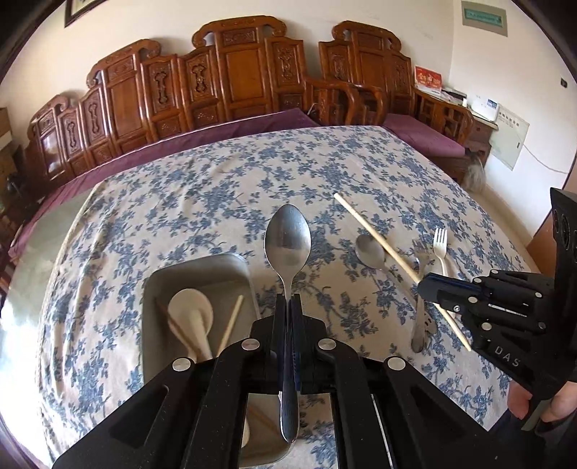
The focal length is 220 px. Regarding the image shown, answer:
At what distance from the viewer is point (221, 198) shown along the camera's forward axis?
1.277 feet

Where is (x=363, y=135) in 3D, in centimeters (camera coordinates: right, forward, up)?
(22.7, 58.7, 33.3)

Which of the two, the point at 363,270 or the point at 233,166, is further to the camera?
the point at 233,166

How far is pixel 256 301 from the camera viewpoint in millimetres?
234

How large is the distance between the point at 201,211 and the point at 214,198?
4.1 centimetres

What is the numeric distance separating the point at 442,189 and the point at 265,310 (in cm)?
45.6

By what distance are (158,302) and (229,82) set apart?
3.926 feet

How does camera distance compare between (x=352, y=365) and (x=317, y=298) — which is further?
(x=317, y=298)

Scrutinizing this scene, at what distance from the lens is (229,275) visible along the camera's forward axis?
0.832 feet

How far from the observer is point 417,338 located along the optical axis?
0.21 meters

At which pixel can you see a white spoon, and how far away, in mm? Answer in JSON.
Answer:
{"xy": [190, 310], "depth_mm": 219}

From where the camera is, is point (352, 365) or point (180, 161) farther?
point (180, 161)

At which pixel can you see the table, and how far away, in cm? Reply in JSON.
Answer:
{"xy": [217, 188], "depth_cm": 41.2}

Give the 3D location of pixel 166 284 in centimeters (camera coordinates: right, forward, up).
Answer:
(-14.1, 22.8, -4.5)

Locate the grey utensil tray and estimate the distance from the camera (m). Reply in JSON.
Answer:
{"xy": [158, 277], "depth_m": 0.219}

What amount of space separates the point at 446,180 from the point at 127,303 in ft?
2.28

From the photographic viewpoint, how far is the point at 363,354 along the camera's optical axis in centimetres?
20.7

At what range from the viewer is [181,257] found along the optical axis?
300 millimetres

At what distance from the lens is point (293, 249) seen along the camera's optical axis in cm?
13.9

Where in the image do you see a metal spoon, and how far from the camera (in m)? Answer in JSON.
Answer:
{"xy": [288, 242], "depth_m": 0.140}

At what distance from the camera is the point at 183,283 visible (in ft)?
0.78
